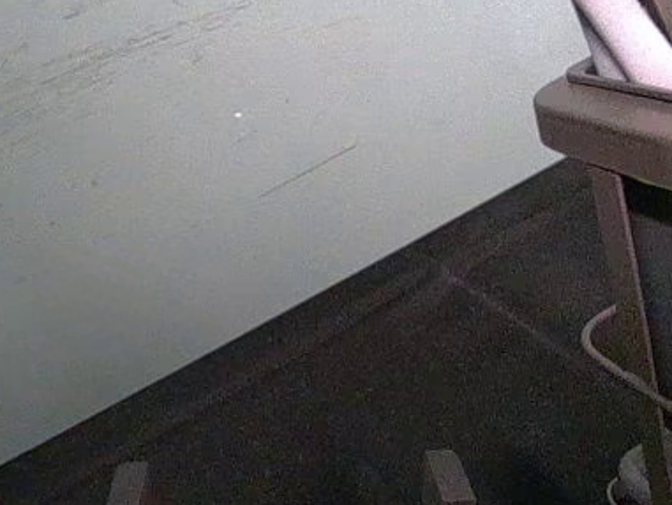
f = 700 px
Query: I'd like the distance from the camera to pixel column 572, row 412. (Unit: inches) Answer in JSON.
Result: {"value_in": 13}
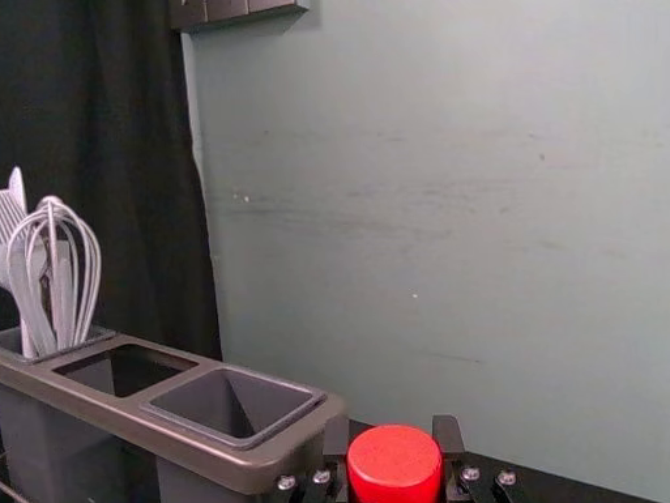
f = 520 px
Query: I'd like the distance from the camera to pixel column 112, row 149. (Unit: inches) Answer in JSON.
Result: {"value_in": 34}
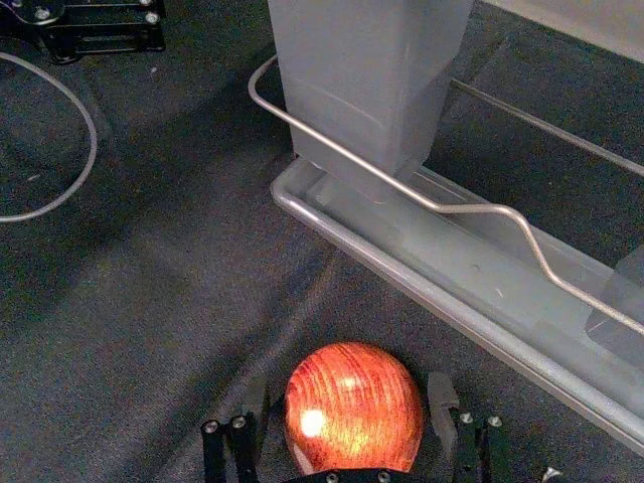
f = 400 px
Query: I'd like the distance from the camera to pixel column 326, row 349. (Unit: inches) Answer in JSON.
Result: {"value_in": 7}
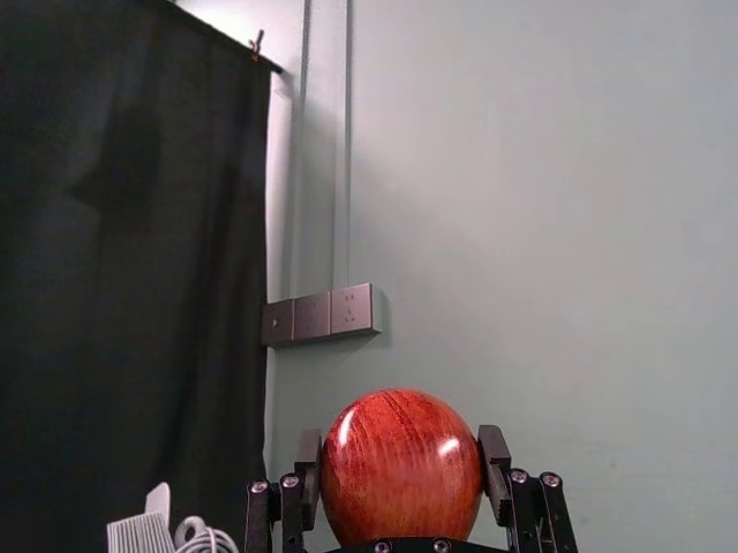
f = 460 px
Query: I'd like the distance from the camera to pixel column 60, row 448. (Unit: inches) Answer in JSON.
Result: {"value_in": 27}
